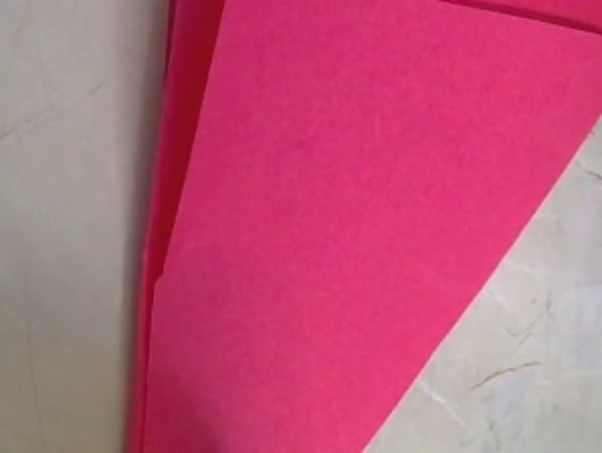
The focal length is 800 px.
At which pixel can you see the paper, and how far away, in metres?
(362, 183), 0.101 metres

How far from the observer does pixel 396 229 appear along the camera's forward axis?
107 millimetres

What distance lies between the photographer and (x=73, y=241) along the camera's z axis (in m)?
0.077

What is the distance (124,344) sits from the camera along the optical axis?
3.24 inches

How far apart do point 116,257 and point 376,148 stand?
0.038 m

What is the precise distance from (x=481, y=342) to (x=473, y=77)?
0.137ft

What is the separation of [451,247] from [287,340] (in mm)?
32

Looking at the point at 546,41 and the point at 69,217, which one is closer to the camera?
the point at 69,217

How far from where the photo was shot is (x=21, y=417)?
0.248ft

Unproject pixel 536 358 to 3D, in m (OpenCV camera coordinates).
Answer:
(0.040, 0.023, 0.139)

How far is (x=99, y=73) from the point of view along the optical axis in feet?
0.250

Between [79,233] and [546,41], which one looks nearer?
[79,233]

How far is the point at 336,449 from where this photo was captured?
0.106m

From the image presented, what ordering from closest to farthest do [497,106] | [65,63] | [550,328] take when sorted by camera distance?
[65,63] < [497,106] < [550,328]

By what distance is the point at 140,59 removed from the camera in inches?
3.11

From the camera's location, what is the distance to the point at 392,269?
0.353 feet

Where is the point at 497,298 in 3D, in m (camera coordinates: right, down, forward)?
(0.031, 0.011, 0.129)

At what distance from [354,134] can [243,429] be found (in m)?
0.038
